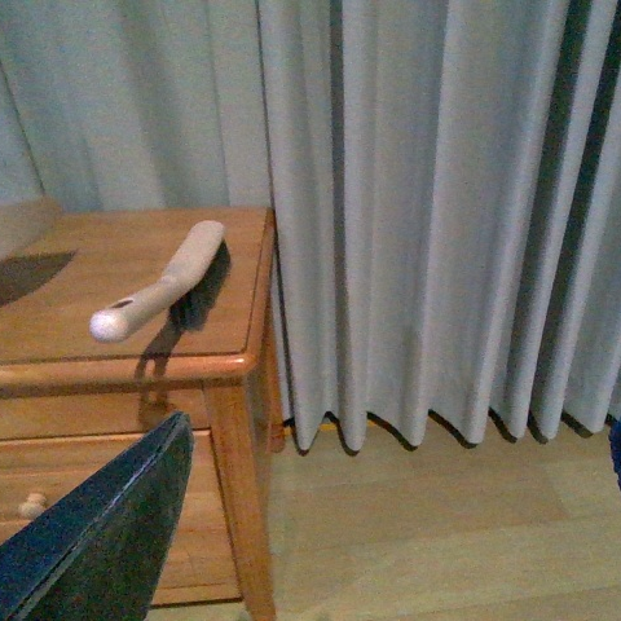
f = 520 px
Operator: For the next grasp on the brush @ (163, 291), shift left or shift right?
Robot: left
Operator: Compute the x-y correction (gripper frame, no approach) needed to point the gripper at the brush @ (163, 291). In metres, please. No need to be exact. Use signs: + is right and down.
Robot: -0.17, 0.13
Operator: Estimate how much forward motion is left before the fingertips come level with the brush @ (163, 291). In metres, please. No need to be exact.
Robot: 0.31
